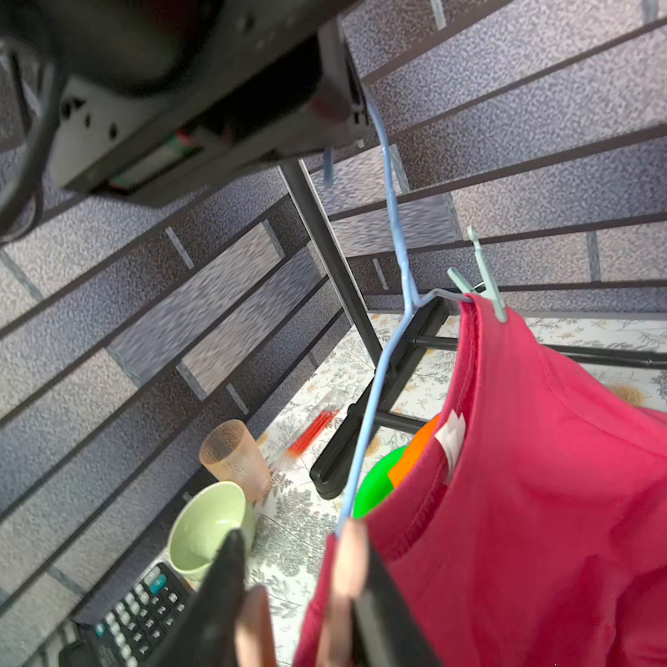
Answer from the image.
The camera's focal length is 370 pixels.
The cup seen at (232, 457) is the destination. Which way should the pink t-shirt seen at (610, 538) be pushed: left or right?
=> left
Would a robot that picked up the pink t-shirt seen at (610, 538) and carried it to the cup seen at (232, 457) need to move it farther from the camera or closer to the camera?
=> farther
